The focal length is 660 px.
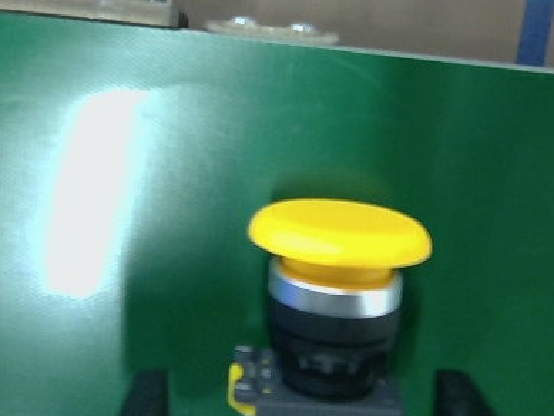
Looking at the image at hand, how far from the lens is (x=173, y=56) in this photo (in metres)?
0.160

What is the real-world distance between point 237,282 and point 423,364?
53 millimetres

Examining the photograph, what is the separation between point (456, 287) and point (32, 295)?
0.358ft

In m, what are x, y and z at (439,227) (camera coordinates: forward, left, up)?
(0.171, -0.041, -0.005)

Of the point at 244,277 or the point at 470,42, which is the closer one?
the point at 244,277

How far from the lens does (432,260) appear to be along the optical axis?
0.172 meters

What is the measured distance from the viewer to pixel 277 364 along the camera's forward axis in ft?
0.532

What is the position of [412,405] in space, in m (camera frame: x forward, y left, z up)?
(0.179, -0.035, -0.052)

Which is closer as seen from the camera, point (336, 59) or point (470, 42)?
point (336, 59)

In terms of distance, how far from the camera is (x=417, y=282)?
173mm

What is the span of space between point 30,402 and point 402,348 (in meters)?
0.098

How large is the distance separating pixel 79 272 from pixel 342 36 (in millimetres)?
120

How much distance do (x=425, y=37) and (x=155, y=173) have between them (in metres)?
0.114

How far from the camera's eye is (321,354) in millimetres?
153

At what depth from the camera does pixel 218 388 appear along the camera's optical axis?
17.6 cm

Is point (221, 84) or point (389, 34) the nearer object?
point (221, 84)

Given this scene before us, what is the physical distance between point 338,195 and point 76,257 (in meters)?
0.069

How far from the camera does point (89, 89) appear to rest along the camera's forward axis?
16.1cm

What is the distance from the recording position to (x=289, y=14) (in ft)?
0.734

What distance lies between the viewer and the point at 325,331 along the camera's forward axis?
15.1cm

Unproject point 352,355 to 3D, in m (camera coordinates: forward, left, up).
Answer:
(0.152, -0.017, -0.033)
